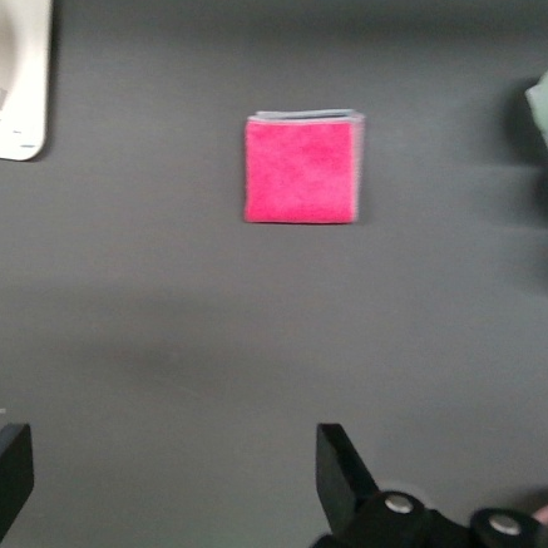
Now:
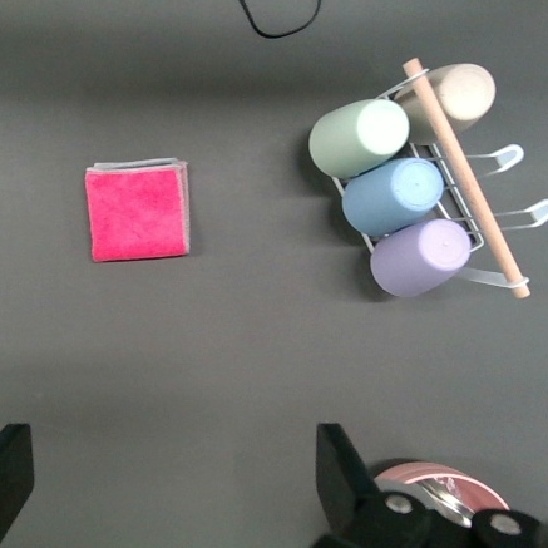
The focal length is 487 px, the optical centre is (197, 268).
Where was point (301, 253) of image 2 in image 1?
[492, 233]
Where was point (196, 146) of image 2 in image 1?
[378, 96]
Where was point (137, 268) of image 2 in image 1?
[292, 233]
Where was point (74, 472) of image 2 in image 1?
[202, 436]
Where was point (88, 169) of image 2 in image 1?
[250, 118]
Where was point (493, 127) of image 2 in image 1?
out of view
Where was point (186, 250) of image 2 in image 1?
[352, 217]
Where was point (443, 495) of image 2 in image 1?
out of view
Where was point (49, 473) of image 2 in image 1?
[177, 433]
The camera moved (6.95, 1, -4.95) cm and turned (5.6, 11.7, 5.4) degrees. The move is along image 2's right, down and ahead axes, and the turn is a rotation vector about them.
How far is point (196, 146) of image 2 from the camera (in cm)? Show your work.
Match in image 1: (378, 96)
Lens distortion: small
With the camera's turn undone = (378, 96) rotated by (-5.6, -11.7, -5.4) degrees = (255, 144)
Parallax in x = 255 − 196 = 59 px
Pixels from centre = 255 − 197 = 58 px
Depth = (focal length × move right − pixels from centre × move ahead) / parallax = (487 × 6.95 − 58 × (-4.95)) / 59 = (3384.65 − (-287.1)) / 59 = 3671.75 / 59 = 62.2 cm
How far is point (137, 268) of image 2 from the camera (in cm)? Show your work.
Match in image 1: (292, 233)
Lens distortion: small
With the camera's turn undone = (292, 233) rotated by (-5.6, -11.7, -5.4) degrees = (190, 277)
Parallax in x = 190 − 137 = 53 px
Pixels from centre = 190 − 197 = -7 px
Depth = (focal length × move right − pixels from centre × move ahead) / parallax = (487 × 6.95 − (-7) × (-4.95)) / 53 = (3384.65 − 34.65) / 53 = 3350 / 53 = 63.2 cm
